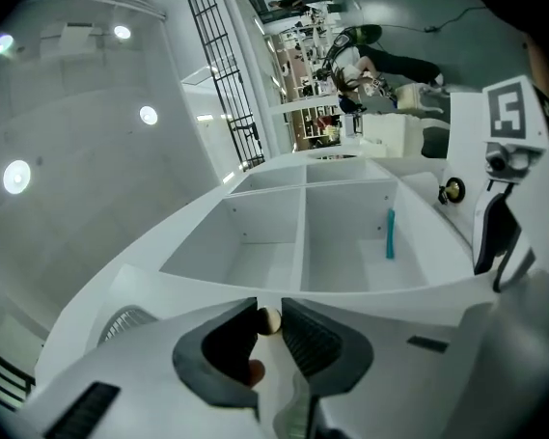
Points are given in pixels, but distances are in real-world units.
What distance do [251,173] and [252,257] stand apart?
0.450m

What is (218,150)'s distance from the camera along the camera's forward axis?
5.089 meters

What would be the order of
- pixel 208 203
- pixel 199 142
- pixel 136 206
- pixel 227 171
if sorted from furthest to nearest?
pixel 227 171 > pixel 199 142 > pixel 136 206 > pixel 208 203

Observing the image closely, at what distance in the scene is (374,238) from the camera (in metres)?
0.518

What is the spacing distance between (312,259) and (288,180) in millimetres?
418

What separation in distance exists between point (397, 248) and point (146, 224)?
16.889 ft

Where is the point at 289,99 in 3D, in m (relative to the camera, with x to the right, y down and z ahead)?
(0.554, -4.056, 4.168)

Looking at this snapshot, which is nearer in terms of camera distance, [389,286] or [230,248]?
[389,286]

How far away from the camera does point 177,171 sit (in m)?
4.243

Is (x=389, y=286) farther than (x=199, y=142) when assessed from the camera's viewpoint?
No

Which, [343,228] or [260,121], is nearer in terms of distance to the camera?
[343,228]

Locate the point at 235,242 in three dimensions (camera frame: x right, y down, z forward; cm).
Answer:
(-16.6, 10.0, 60.7)

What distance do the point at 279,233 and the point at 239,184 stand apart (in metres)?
0.293

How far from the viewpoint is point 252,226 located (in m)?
0.599

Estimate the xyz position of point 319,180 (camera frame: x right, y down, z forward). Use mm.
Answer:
(229, -196, 712)

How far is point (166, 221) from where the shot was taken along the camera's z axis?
1243 millimetres

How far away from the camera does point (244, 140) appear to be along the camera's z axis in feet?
16.210

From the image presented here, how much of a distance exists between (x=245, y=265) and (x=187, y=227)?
69.9 cm

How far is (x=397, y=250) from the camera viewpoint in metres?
0.411

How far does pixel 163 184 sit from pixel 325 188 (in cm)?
516.5

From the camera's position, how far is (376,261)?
43.9 cm

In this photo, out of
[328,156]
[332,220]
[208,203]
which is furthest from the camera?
[328,156]

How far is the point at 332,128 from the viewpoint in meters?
4.850
